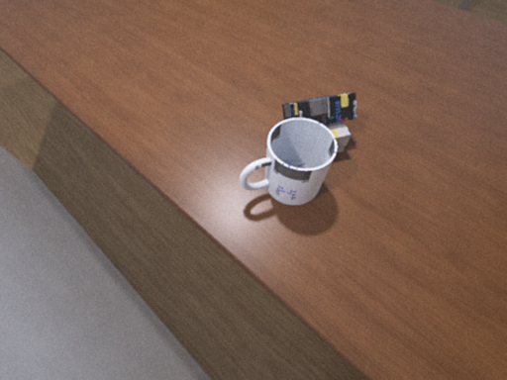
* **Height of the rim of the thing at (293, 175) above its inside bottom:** 8.5 cm
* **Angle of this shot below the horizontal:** 59 degrees
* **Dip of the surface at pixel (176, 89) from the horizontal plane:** 0 degrees
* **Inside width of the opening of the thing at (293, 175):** 8.1 cm
